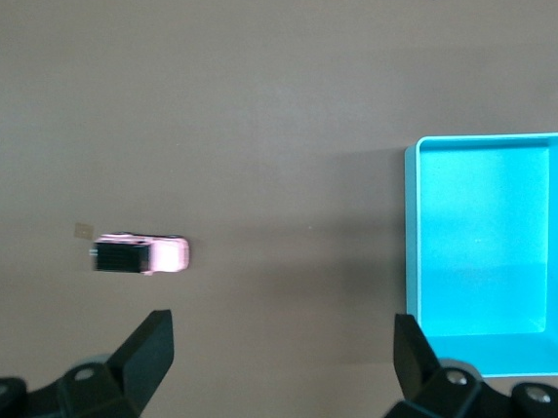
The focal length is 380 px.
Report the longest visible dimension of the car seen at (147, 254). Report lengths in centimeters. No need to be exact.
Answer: roughly 14 centimeters
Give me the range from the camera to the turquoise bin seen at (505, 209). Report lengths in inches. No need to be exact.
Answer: roughly 23 inches
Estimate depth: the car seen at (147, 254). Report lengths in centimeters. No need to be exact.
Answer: roughly 53 centimeters
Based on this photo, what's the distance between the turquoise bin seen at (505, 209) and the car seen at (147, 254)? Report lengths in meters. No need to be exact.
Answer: roughly 0.54 meters
